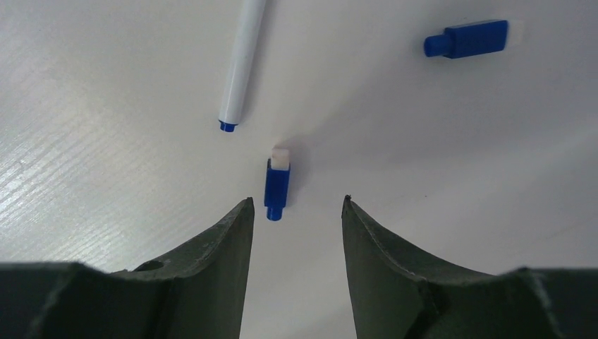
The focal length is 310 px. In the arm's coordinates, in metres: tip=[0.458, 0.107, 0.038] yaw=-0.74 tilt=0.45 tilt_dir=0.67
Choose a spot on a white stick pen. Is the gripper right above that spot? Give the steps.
White stick pen: at (225, 118)
Where the gripper would land: (295, 181)
Error right in the picture ≈ -0.034 m
Error up in the picture ≈ 0.038 m
Picture right, in the arm's axes = (cos(yaw), sin(yaw)) = (cos(-0.74), sin(-0.74)) = (0.738, -0.674)
Picture up, in the arm's axes = (-sin(yaw), cos(yaw)) = (0.674, 0.738)
Move = error right · picture right + error up · picture up = -0.034 · (0.738, -0.674) + 0.038 · (0.674, 0.738) = (0.001, 0.051) m
Goal = tip + move = (0.458, 0.107) + (0.001, 0.051) = (0.459, 0.158) m
Length of the move = √(0.001² + 0.051²) = 0.051 m
Lined up (within 0.02 m)? 0.051 ≥ 0.02, so no
